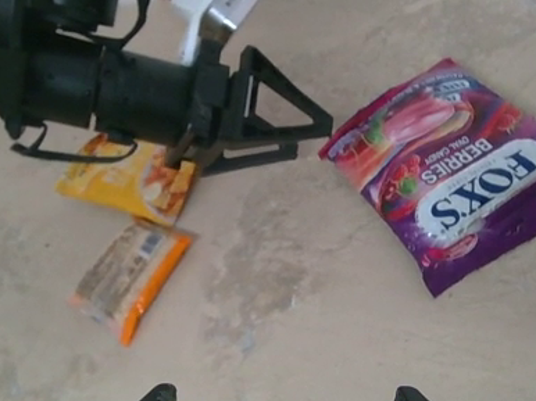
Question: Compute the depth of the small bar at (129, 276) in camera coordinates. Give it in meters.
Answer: About 0.456 meters.

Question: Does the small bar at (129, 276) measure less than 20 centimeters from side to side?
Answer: Yes

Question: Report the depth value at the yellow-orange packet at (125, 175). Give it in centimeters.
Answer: Estimated at 51.5 centimeters.

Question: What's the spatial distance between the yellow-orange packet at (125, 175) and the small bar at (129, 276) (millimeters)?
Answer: Estimated: 110 millimeters.

